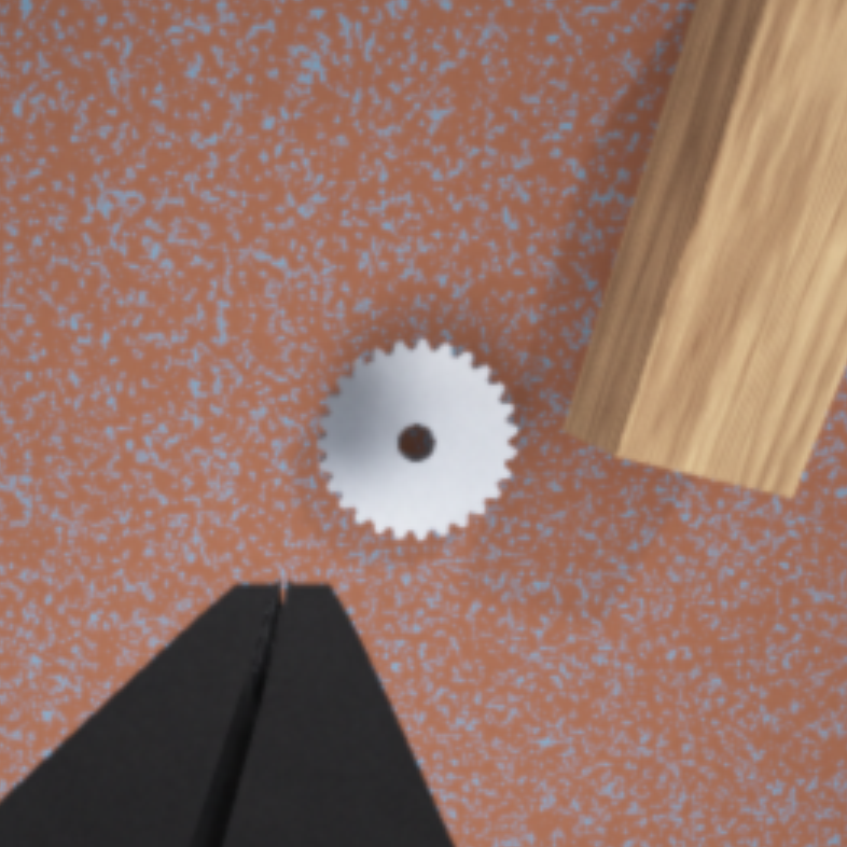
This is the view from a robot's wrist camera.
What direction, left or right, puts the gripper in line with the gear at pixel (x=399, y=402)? Right
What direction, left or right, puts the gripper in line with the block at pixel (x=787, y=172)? Right
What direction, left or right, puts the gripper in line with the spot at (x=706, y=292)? Right
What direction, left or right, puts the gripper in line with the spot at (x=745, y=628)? Right
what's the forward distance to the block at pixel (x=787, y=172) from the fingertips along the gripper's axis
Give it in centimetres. Approx. 5.3 centimetres
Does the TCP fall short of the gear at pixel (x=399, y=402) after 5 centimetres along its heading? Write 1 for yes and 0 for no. 1
